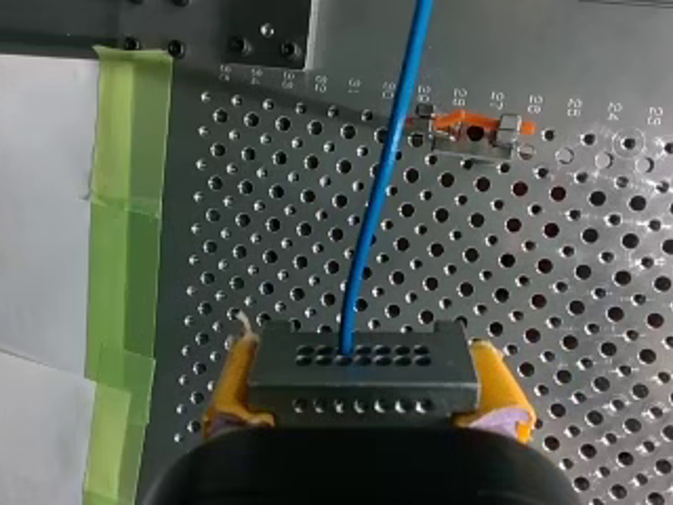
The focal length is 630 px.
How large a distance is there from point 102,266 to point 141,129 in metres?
0.09

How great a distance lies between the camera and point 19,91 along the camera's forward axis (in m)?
0.42

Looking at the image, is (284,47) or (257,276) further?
(257,276)

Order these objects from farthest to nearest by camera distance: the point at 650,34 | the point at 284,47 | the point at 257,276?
1. the point at 257,276
2. the point at 284,47
3. the point at 650,34

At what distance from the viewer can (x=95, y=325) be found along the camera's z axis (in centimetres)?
43.0

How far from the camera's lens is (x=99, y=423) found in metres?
0.44

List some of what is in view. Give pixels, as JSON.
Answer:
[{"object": "connector", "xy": [362, 367]}]

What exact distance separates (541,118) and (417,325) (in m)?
0.13

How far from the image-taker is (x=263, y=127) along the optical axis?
0.38 metres

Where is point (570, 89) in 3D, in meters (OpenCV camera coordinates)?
(0.123, -0.086, 0.334)

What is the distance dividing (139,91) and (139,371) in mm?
181

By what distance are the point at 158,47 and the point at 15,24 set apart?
110mm

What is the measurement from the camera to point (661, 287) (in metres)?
0.34

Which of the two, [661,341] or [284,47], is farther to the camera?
[284,47]

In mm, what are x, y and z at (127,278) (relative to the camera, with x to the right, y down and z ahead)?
(-137, 17, 419)

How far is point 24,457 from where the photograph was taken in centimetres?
46.5

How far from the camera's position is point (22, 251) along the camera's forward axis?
44.0 cm

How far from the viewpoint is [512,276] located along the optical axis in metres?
0.35
